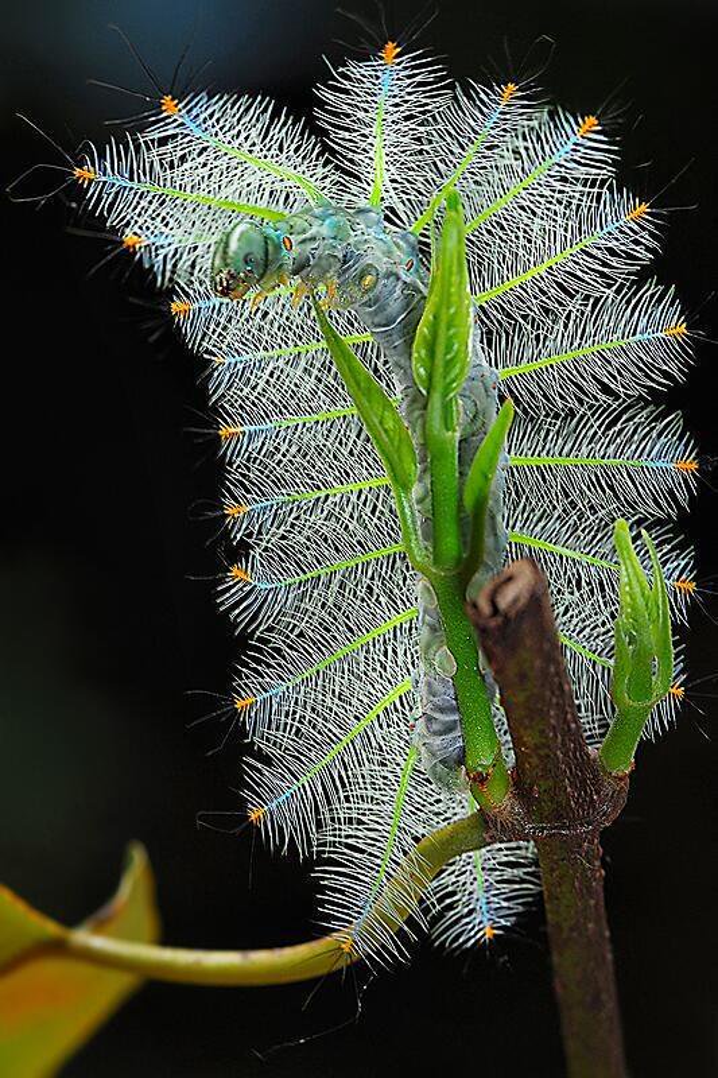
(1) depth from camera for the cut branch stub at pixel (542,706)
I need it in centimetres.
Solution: Approximately 10.2 centimetres.
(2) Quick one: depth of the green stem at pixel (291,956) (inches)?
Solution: Approximately 4.0 inches.
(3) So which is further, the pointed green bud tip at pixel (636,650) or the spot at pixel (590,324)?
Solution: The spot at pixel (590,324).
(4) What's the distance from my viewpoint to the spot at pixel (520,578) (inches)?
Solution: Approximately 3.9 inches.
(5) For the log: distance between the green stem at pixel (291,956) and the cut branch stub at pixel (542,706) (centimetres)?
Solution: Approximately 2.1 centimetres.
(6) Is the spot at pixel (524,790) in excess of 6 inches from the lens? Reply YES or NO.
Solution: NO.
